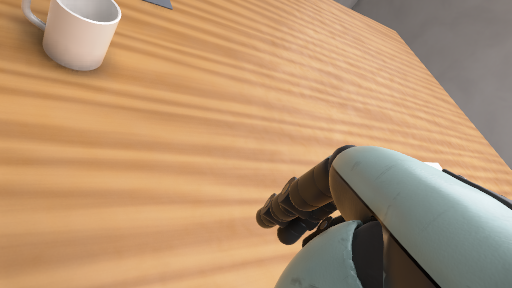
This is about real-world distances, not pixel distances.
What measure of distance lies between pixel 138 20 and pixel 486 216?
0.746 metres

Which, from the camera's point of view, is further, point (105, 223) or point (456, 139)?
point (456, 139)

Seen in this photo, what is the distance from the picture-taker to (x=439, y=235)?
68 mm

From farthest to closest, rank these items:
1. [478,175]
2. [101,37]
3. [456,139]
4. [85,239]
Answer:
[456,139], [478,175], [101,37], [85,239]

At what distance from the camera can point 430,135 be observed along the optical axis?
4.124 ft

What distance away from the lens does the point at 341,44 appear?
1334 millimetres

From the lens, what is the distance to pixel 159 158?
0.524 meters

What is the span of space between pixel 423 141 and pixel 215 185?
88.6cm

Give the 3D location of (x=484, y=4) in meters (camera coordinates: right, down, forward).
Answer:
(1.638, -1.000, 2.543)

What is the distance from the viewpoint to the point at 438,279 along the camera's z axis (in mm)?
63

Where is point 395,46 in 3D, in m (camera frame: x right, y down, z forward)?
(0.708, -0.495, 1.799)

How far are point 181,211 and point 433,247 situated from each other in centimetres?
44.9

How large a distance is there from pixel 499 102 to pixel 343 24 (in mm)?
1610

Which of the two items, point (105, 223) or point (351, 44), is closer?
point (105, 223)

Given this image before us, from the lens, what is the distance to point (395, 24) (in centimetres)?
306.8

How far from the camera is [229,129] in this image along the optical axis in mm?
656

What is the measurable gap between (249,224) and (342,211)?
17.42 inches

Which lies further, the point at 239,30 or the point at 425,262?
the point at 239,30

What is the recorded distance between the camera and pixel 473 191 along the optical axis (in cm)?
8.0

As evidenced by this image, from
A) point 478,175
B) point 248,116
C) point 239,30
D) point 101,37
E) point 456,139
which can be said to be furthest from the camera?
point 456,139

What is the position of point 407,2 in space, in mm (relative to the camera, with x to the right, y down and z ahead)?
(1279, -1194, 2994)

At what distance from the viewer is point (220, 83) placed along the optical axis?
73.2 cm

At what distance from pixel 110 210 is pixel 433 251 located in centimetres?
42.8
